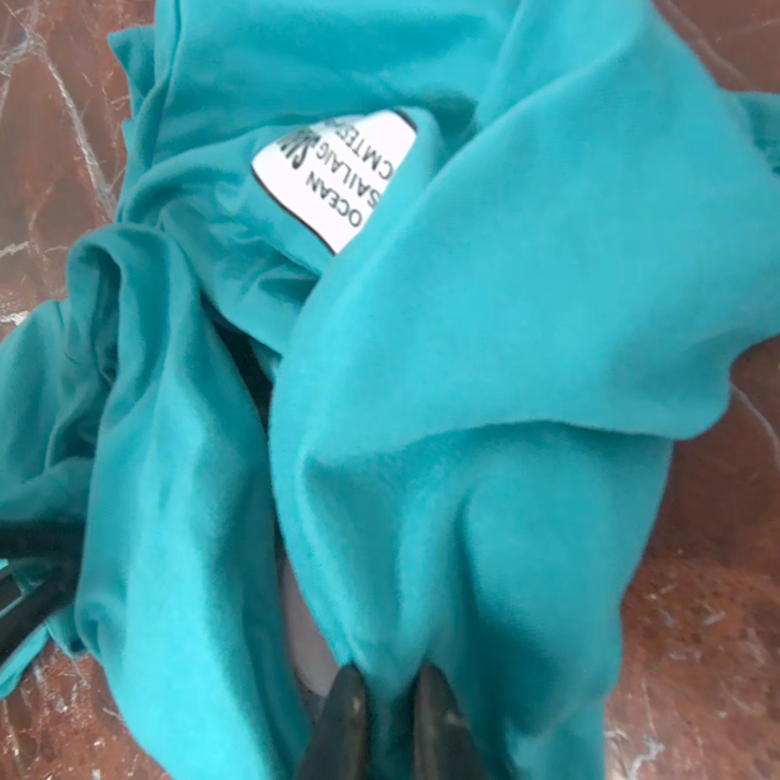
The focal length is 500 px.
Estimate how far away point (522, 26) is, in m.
0.099
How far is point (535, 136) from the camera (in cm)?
8.5
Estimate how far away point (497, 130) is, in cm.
8.5
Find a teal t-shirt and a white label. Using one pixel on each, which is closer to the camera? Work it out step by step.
Teal t-shirt: pixel (568, 271), depth ≈ 8.4 cm
White label: pixel (324, 171), depth ≈ 12.0 cm
Comparison: 8.4 < 12.0
Closer: teal t-shirt
